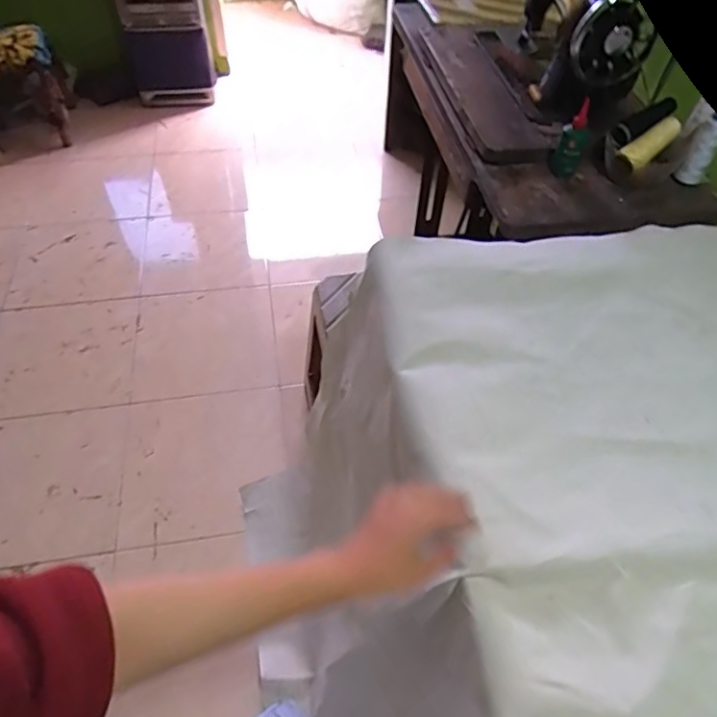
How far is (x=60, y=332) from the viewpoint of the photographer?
1594mm

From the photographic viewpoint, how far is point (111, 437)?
1.41 meters

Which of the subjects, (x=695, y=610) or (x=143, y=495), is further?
(x=143, y=495)

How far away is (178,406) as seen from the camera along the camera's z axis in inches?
58.03

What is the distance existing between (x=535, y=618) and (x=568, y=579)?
0.05 meters

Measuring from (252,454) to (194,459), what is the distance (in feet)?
0.46

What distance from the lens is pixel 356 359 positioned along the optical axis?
0.87m

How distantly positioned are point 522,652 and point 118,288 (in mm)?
1586

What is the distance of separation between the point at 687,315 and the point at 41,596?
757 millimetres

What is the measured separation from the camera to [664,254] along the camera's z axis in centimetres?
78.1

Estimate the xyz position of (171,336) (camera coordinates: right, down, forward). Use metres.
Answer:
(-0.535, -0.062, 1.611)

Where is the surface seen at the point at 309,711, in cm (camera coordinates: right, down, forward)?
(-9.1, 65.3, 104.0)

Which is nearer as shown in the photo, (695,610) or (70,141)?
(695,610)

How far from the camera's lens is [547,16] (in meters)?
1.09

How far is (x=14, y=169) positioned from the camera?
6.677ft

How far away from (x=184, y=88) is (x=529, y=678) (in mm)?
2335

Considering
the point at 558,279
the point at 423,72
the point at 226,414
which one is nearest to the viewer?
the point at 558,279

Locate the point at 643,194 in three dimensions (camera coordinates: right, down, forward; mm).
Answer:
(443, -254, 874)

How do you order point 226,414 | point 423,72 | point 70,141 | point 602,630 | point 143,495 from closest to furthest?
1. point 602,630
2. point 423,72
3. point 143,495
4. point 226,414
5. point 70,141

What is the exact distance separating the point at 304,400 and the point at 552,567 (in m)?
1.01

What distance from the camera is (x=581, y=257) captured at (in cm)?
78.8

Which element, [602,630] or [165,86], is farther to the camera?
[165,86]

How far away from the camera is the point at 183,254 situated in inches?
70.49
